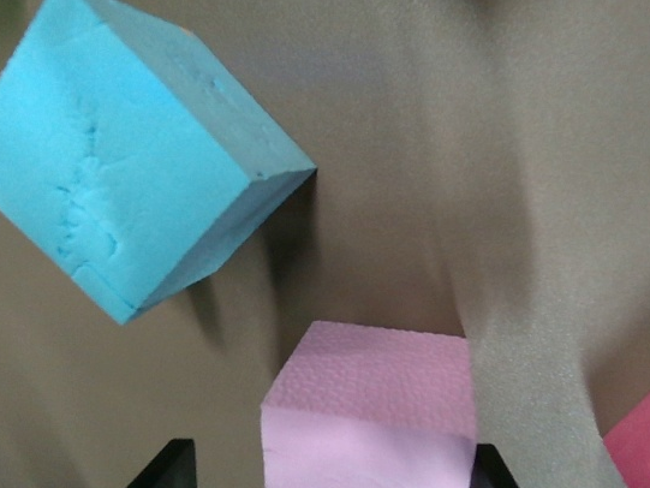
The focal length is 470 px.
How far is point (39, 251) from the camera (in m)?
0.196
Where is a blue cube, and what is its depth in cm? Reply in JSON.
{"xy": [120, 155], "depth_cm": 11.3}
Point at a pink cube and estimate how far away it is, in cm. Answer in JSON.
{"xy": [371, 459], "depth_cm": 12.8}
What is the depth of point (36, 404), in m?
0.223
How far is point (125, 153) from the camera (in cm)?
11.3
